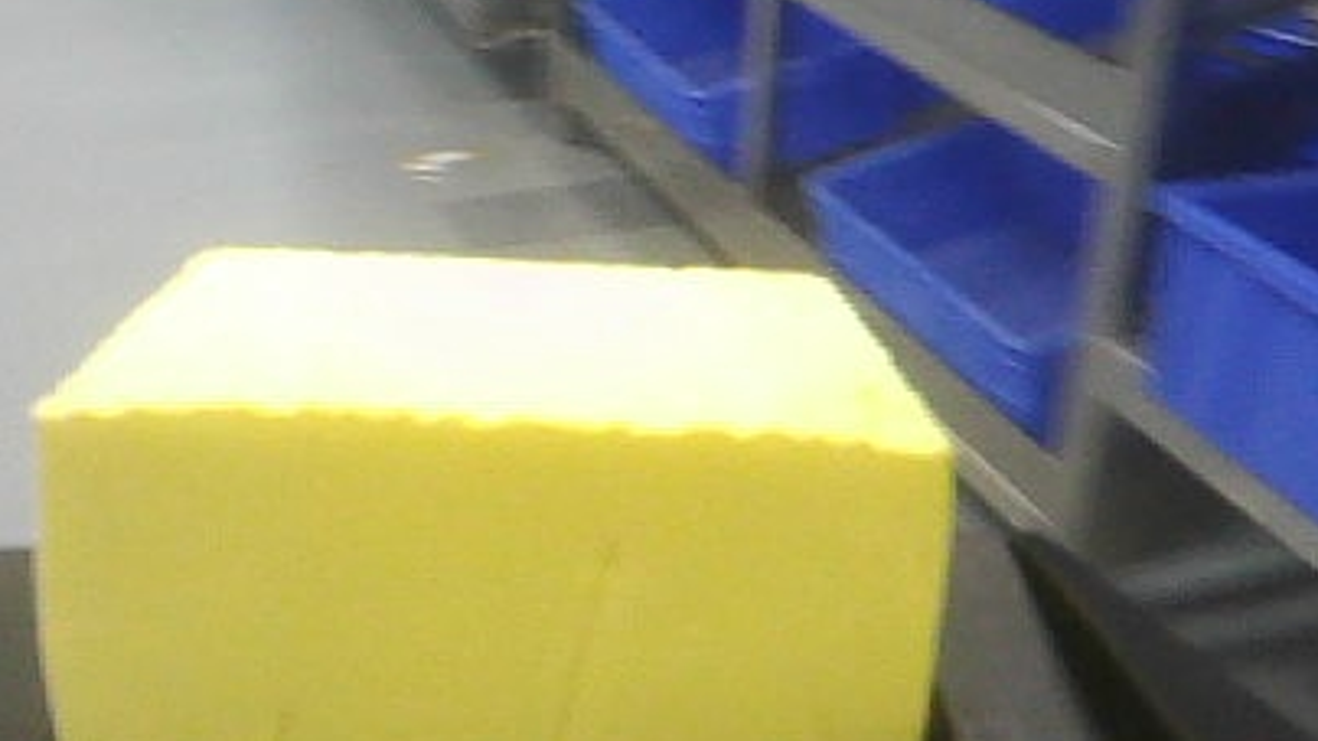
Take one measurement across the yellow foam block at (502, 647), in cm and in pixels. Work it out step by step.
True size: about 4.9 cm
Edge pixels: (44, 647), (934, 647)
Size in pixels = 934 - 44 = 890 px
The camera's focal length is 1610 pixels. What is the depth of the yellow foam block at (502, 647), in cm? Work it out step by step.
Depth = focal length * true size / size in pixels = 1610 * 4.9 / 890 = 8.9 cm
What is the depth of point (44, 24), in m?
3.080
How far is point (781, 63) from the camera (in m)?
2.098
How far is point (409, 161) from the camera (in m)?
2.560
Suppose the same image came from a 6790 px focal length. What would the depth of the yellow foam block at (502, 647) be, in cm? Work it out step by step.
Depth = focal length * true size / size in pixels = 6790 * 4.9 / 890 = 37.4 cm
